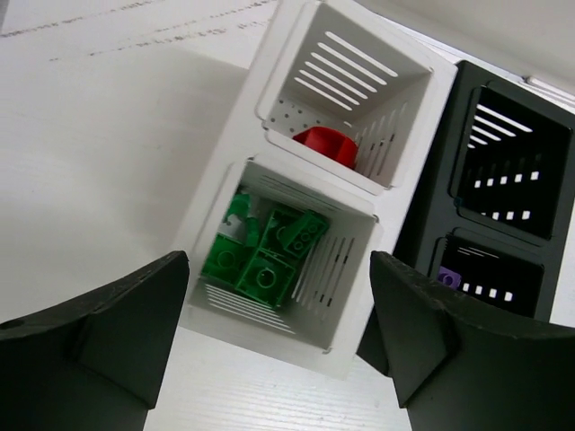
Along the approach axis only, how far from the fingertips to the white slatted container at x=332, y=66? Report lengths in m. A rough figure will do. Depth-wise, along the approach, the white slatted container at x=332, y=66 lies in front of the fingers by 0.14 m.
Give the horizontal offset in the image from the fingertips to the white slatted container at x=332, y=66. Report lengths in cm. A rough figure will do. The lateral shift required before the jaws line up with the white slatted container at x=332, y=66 is 3 cm to the right.
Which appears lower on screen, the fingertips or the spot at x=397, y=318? The spot at x=397, y=318 is lower in the picture.
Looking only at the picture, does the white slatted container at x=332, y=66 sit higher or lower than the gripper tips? The white slatted container at x=332, y=66 is higher in the picture.
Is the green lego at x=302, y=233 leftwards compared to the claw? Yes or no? no
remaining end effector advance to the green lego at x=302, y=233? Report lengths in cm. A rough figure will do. Along where the gripper points, the separation between its tips and the green lego at x=302, y=233 is 6 cm.
